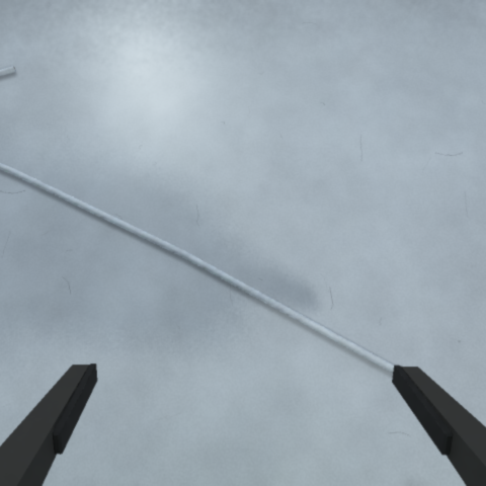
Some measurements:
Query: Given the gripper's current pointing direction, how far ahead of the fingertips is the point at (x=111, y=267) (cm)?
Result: 6.2
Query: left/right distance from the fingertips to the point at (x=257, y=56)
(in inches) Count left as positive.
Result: -0.5
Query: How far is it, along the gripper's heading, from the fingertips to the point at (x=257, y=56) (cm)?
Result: 13.4
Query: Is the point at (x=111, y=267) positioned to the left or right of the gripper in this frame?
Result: left
